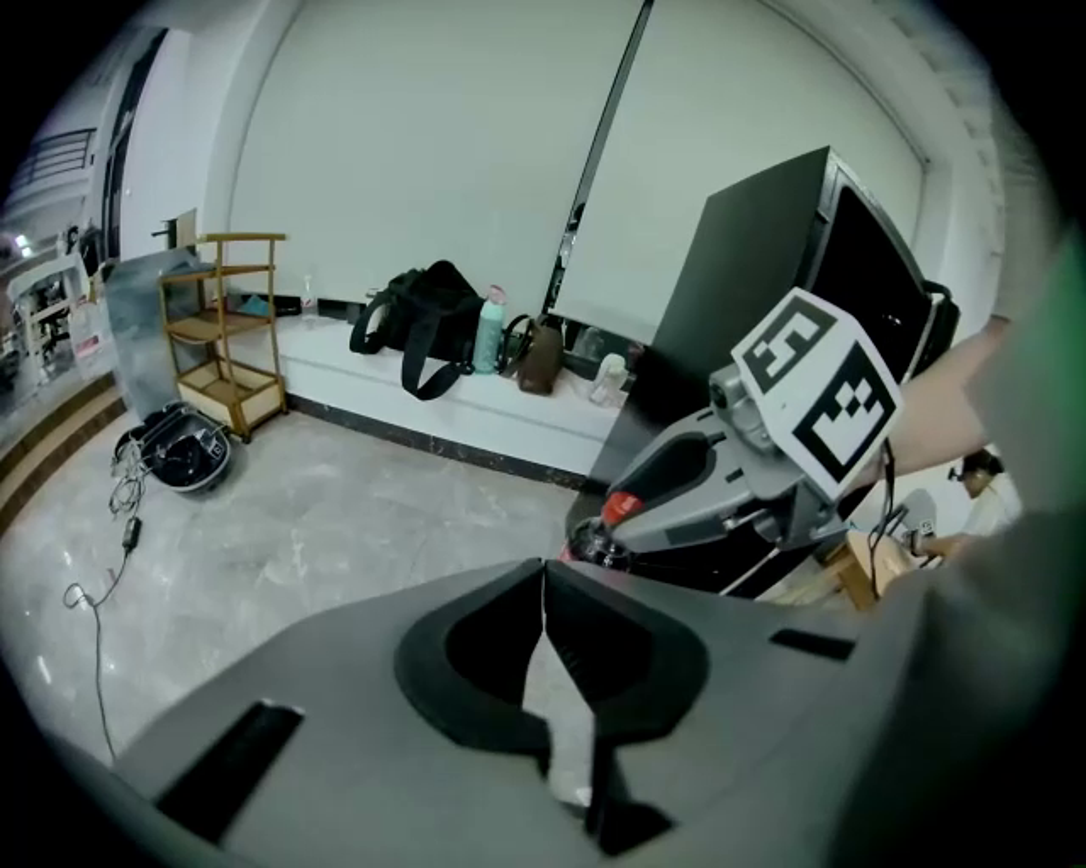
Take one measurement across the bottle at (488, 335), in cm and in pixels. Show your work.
True size ≈ 28.9 cm
Endpoints: (482, 373), (497, 286)
Size in pixels = sqrt((497 - 482)^2 + (373 - 286)^2) = 88 px
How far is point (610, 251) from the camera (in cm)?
76.8
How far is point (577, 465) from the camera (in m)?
1.013
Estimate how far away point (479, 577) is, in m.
0.086
